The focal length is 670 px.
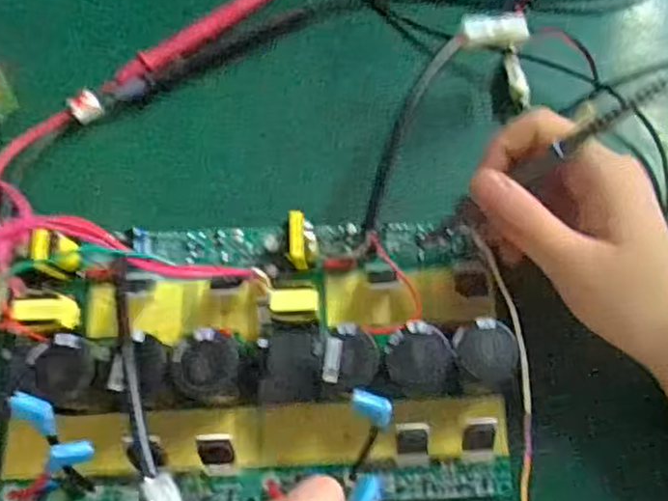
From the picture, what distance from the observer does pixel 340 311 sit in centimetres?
35.1

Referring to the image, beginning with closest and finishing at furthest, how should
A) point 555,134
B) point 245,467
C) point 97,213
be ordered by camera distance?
point 555,134 → point 245,467 → point 97,213

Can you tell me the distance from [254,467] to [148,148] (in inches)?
7.33

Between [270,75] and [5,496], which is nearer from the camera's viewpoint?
[5,496]

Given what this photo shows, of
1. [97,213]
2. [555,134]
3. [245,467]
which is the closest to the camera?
[555,134]

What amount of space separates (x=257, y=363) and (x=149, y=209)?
115 millimetres

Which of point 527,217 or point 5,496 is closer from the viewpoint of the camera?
point 527,217

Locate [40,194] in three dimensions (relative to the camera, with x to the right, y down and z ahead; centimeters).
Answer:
(-15.5, -3.0, 37.0)

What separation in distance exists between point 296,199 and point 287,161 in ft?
0.08

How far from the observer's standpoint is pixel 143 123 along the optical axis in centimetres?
39.1

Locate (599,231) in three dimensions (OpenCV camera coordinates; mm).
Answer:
(113, -8, 274)

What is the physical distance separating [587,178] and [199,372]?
188 millimetres

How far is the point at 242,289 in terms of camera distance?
0.35 metres

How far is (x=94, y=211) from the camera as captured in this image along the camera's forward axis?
376 millimetres

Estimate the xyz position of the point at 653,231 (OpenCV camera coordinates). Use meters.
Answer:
(0.136, -0.008, 0.272)

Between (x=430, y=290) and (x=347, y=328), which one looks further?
(x=430, y=290)

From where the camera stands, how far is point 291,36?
1.323ft

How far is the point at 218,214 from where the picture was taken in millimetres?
383

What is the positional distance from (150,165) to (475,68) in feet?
0.64

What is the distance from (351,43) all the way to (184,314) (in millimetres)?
188

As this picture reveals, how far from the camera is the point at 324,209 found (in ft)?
1.25

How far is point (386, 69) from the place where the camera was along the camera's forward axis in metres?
0.40

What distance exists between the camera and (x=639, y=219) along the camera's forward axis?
27.1 cm
